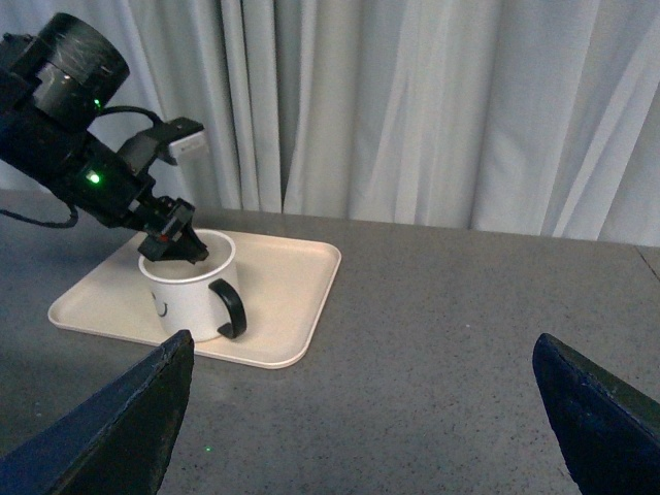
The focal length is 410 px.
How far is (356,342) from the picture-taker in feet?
1.426

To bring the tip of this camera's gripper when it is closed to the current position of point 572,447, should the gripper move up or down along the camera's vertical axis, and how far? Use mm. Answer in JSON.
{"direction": "down", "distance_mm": 18}

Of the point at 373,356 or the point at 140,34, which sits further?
the point at 140,34

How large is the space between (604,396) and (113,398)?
3.56 inches

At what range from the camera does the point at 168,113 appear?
0.630 meters

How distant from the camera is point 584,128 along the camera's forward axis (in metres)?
0.500

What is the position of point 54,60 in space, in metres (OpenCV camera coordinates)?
(-0.198, -0.138, 0.291)

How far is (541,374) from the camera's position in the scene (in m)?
0.096

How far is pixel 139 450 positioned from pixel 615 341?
1.618ft

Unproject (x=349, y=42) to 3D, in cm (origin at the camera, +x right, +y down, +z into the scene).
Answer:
(2.4, -27.2, 53.0)

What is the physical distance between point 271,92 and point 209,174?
19.0 centimetres

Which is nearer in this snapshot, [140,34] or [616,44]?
[616,44]

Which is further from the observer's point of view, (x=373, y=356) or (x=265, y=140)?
(x=265, y=140)

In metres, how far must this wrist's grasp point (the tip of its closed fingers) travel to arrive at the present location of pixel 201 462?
0.289

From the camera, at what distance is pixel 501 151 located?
0.541 meters

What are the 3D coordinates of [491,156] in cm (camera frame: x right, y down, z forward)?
(21.7, -13.0, 55.2)

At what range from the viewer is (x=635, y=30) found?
43.0 centimetres

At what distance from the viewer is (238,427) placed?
1.152 feet

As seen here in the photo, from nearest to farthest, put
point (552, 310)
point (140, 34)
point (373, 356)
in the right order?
point (373, 356) < point (552, 310) < point (140, 34)

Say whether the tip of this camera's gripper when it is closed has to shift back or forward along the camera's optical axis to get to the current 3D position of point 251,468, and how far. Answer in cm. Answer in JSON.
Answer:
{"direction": "forward", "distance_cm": 22.0}

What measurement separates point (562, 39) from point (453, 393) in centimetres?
39.9

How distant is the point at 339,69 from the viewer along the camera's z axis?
549mm

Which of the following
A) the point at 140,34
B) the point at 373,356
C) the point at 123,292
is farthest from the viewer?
the point at 140,34

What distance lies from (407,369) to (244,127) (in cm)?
41.0

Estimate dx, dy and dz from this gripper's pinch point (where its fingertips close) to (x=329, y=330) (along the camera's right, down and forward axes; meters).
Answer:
(-0.009, 0.063, 0.350)

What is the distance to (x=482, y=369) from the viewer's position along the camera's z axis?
40.1 centimetres

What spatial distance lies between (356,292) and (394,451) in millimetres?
211
